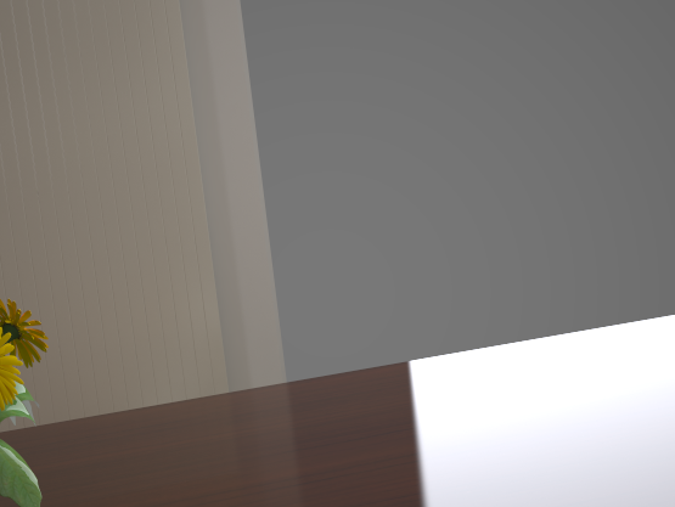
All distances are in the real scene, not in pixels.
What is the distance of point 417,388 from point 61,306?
8.63 ft

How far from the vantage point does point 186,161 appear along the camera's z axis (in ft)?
12.3

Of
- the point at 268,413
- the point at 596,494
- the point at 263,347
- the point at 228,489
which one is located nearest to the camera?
the point at 596,494

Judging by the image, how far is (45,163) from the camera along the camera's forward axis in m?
3.65

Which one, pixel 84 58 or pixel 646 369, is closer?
pixel 646 369

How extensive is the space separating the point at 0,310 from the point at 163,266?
2.74 m

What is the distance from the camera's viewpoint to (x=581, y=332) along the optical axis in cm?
149

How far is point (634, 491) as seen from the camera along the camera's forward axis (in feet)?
3.14

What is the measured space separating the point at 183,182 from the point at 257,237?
0.35m

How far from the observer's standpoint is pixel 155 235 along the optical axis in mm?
3768

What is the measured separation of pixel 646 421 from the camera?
1.12 meters

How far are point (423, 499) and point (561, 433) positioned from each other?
0.20 m

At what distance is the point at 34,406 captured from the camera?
376cm

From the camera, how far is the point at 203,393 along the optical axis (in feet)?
12.7

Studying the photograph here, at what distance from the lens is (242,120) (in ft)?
12.6

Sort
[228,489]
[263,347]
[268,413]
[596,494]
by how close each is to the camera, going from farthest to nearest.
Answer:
[263,347] → [268,413] → [228,489] → [596,494]

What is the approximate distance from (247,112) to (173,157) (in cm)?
32

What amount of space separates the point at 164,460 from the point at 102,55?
2.70 m

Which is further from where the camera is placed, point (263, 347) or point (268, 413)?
point (263, 347)

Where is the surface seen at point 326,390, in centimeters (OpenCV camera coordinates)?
(-1, 17, 136)

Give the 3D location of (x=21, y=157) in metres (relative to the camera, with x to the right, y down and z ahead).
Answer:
(-1.08, -0.33, 3.63)

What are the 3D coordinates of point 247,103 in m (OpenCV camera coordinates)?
(-0.32, -0.54, 3.84)

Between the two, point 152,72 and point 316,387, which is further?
point 152,72
